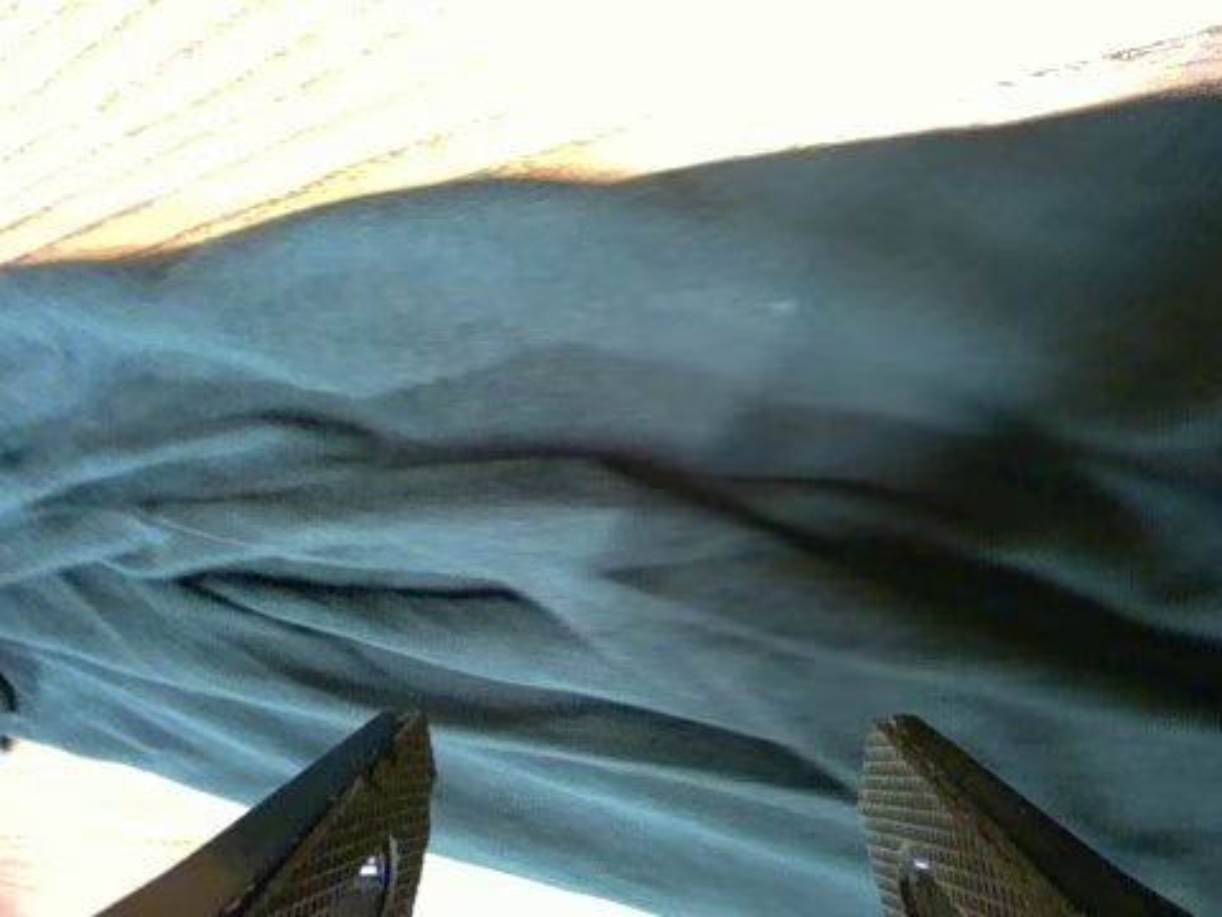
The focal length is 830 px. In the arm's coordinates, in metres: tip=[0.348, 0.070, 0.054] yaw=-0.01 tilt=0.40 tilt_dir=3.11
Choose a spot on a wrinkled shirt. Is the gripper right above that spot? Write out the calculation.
Wrinkled shirt: pixel (678, 459)
Going straight down, the gripper lands at: (779, 529)
Offset right in the picture ~ -0.021 m
Offset up in the picture ~ 0.008 m
Picture right, in the arm's axes = (cos(yaw), sin(yaw)) = (cos(-0.01), sin(-0.01)) = (1.000, -0.010)
Picture up, in the arm's axes = (-sin(yaw), cos(yaw)) = (0.010, 1.000)
Move = offset right * picture right + offset up * picture up = -0.021 * (1.000, -0.010) + 0.008 * (0.010, 1.000) = (-0.021, 0.008) m
Target = tip + move = (0.348, 0.070) + (-0.021, 0.008) = (0.327, 0.078) m
Distance to move = sqrt((-0.021)**2 + 0.008**2) = 0.022 m
Lined up (within 0.02 m)? 0.022 >= 0.02, so no
